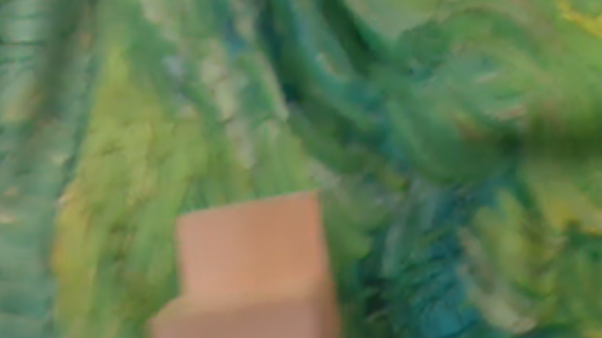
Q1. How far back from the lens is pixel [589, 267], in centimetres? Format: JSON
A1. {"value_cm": 46.5}

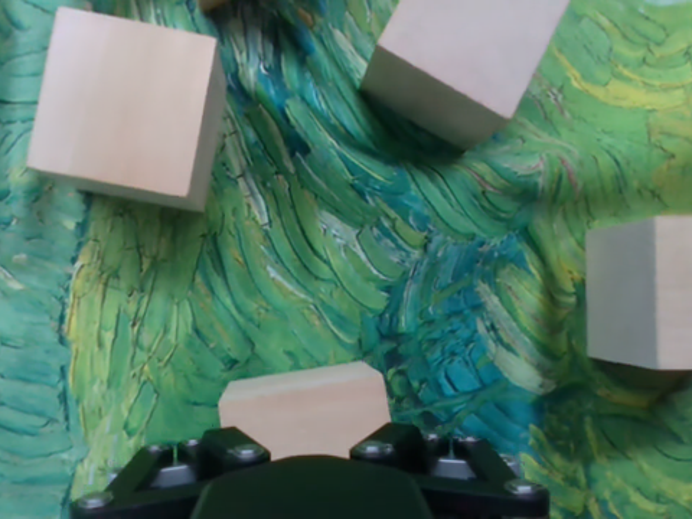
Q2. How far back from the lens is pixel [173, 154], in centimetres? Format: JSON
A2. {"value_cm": 23.3}

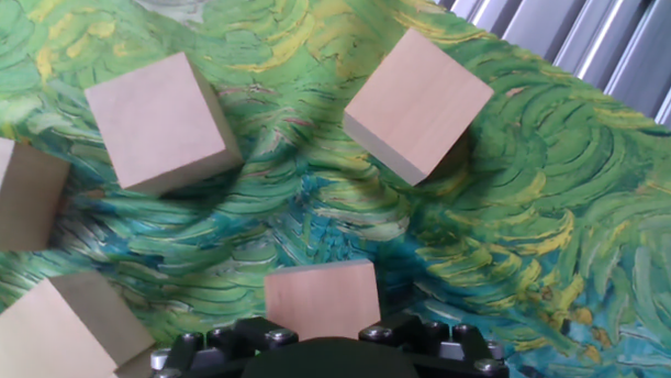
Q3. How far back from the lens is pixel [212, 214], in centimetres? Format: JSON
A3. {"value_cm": 30.0}

